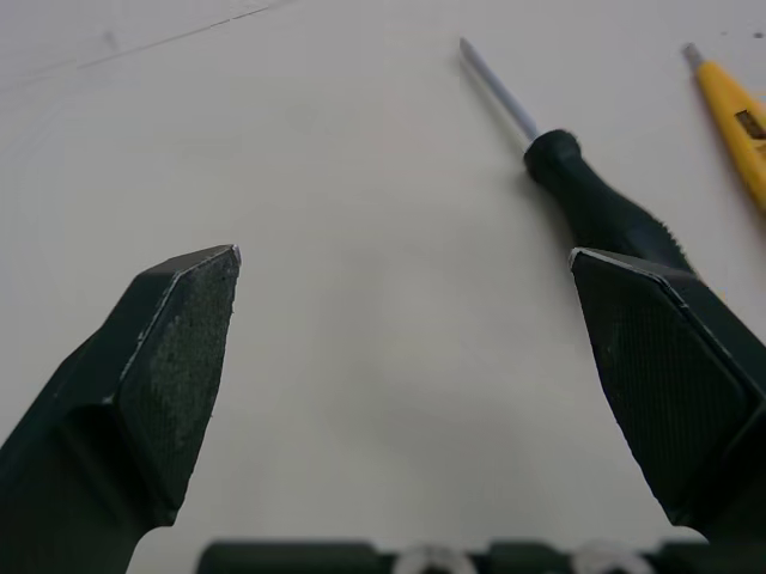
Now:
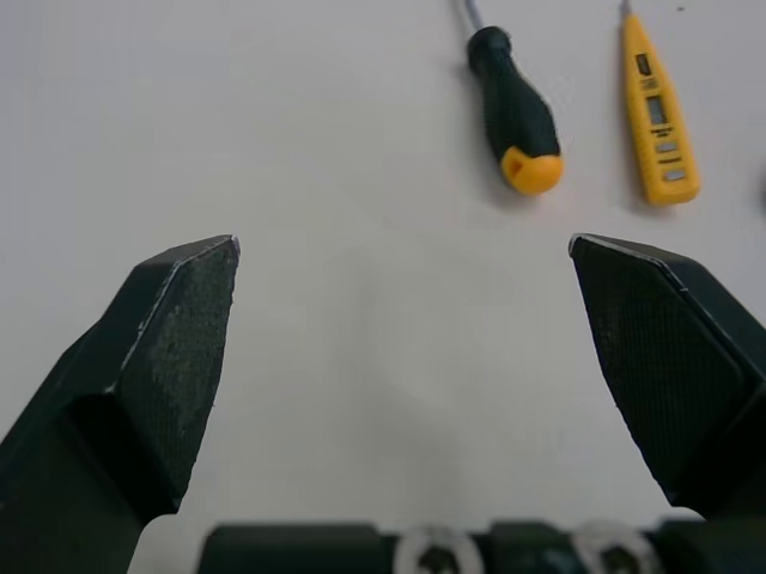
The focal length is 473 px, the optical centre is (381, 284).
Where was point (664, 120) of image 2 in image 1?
out of view
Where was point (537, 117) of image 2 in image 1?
[653, 239]
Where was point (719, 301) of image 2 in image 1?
on the gripper
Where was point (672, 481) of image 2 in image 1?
on the gripper
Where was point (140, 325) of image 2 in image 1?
on the gripper
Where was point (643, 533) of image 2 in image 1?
on the gripper
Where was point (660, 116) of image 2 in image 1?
out of view
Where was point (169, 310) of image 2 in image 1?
on the gripper
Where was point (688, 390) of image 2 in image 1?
on the gripper
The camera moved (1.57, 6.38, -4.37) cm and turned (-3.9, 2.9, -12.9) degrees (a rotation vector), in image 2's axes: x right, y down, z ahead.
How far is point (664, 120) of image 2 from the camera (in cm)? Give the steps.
In image 1: out of view, so can't triangulate
Depth ≈ 20.3 cm
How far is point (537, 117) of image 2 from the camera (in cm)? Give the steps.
In image 1: (653, 239)
Lens distortion: small
With the camera's turn undone = (653, 239) rotated by (3.9, -2.9, 12.9) degrees = (630, 266)
Disparity in y = 266 − 117 = 149 px
Pixels from centre = 266 − 284 = -18 px
Depth = (focal length × move down − pixels from centre × move ahead) ÷ disparity = (473 × 6.38 − (-18) × (-4.37)) ÷ 149 = (3017.74 − 78.66) ÷ 149 = 2939.08 ÷ 149 = 19.7 cm
